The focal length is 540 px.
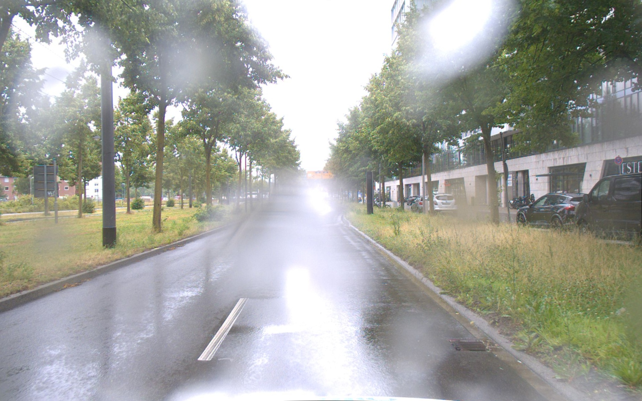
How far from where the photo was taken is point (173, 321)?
260 inches

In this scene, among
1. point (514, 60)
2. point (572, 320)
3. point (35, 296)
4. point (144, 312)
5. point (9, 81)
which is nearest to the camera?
point (572, 320)

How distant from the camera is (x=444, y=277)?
9.13 meters

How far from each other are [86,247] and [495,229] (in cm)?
1147

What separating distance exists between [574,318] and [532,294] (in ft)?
4.65

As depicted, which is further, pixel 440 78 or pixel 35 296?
pixel 440 78

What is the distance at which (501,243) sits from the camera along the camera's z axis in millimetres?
12139

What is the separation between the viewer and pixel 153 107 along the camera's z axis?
2126 centimetres

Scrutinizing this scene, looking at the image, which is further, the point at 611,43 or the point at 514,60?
the point at 514,60

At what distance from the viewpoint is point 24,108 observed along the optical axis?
31.3 meters

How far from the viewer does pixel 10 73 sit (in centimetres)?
2970

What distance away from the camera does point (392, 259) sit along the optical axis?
1463cm

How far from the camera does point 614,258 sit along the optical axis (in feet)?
31.4

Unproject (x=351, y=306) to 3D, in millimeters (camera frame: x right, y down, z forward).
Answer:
(344, 1427, 7418)

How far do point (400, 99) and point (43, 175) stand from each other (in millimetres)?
39537

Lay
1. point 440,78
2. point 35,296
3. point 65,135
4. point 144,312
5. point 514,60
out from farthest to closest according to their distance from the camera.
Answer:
point 65,135 → point 440,78 → point 514,60 → point 35,296 → point 144,312

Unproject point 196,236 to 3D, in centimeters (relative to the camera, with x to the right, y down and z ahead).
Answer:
(-445, 130, 1853)

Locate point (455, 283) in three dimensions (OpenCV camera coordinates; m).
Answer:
(2.05, 1.31, 8.58)

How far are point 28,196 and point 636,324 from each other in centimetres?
8285

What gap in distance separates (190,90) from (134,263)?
53.5 feet

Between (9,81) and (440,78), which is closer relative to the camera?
(440,78)

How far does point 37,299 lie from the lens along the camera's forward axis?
7812 millimetres

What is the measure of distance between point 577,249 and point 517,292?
5.65 m
